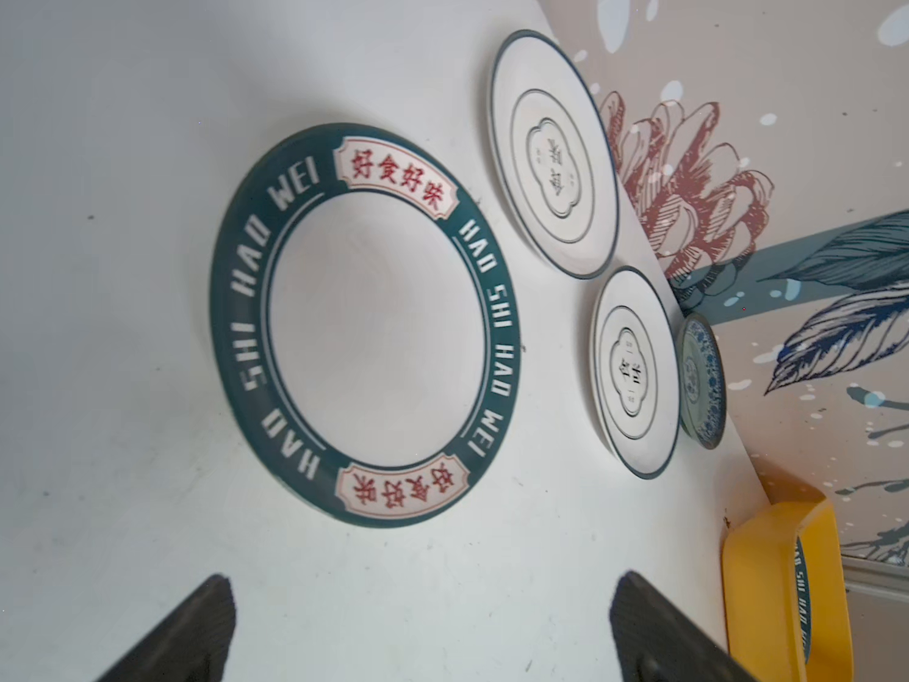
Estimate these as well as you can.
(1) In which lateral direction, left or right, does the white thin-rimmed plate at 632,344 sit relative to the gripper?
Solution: It's right for the white thin-rimmed plate at 632,344.
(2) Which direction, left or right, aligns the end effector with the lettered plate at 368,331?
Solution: Left, no doubt.
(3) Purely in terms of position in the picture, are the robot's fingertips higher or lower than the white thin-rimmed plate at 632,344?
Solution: The robot's fingertips are lower in the picture.
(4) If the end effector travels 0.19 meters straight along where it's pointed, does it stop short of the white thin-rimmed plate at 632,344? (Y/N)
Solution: Y
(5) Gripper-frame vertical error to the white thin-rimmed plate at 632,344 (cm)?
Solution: Move the gripper 8.1 centimeters down.
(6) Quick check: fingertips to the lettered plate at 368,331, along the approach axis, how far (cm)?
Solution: 12.7 centimeters or so.
